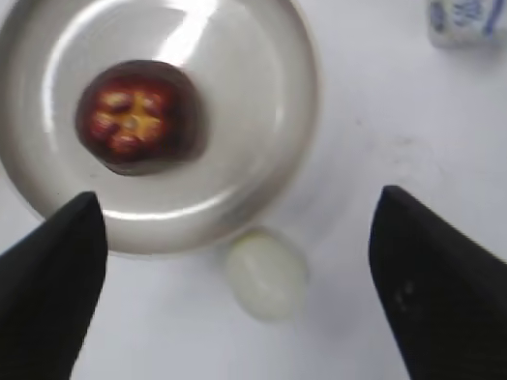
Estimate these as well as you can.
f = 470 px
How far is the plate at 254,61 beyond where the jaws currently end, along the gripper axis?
About 19 cm.
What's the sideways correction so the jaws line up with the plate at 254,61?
Looks like 1 cm to the right.
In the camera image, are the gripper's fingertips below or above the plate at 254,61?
The gripper's fingertips appear below the plate at 254,61 in the camera image.
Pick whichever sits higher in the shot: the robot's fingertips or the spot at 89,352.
The robot's fingertips are higher in the shot.
